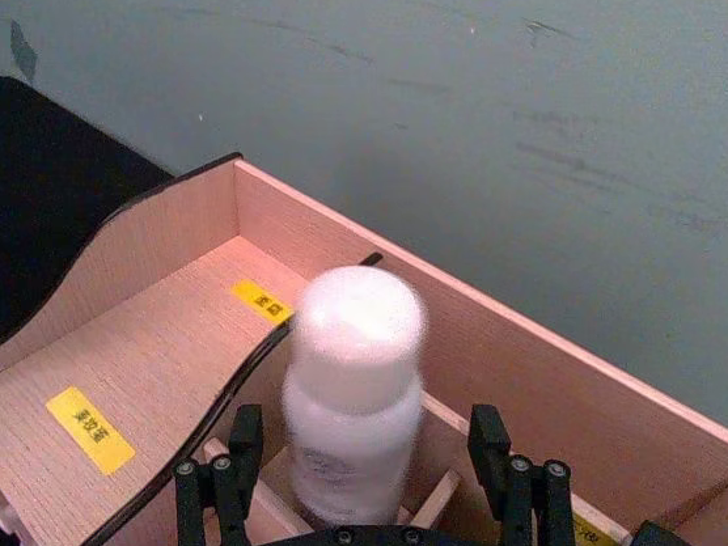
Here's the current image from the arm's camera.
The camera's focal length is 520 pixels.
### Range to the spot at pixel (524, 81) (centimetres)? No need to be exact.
26 centimetres.

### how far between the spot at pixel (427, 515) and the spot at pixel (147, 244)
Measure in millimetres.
189 millimetres.

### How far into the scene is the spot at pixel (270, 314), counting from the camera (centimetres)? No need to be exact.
28 centimetres.

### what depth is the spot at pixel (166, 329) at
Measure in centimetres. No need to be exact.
26 centimetres.

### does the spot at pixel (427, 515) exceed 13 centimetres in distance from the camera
Yes.

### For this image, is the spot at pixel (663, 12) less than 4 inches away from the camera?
No.

